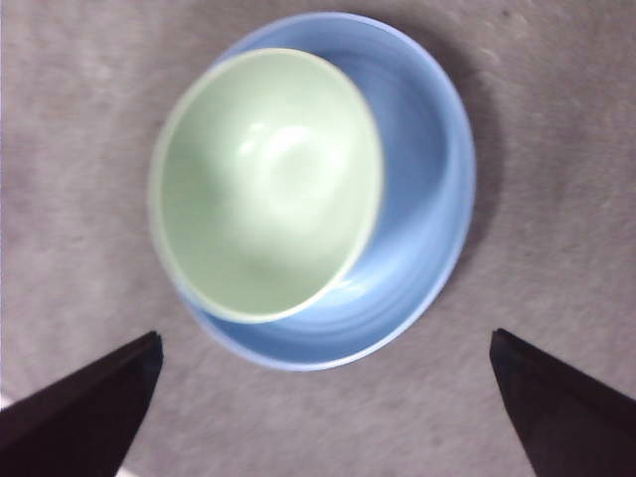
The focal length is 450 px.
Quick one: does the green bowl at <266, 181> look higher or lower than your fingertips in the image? Higher
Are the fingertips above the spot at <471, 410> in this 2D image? Yes
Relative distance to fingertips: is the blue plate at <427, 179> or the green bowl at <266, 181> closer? The blue plate
